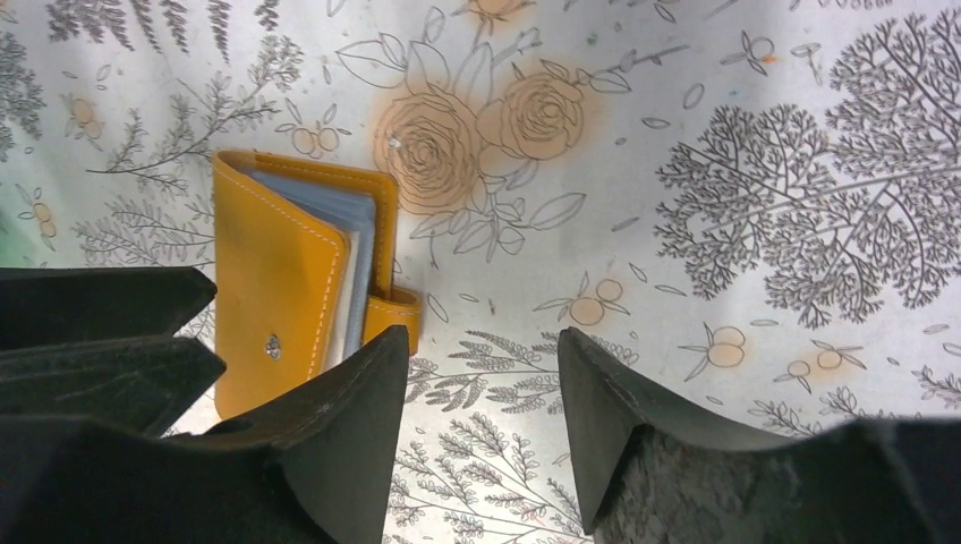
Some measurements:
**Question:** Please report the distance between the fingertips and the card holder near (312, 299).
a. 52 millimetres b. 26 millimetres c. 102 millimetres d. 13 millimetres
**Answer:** a. 52 millimetres

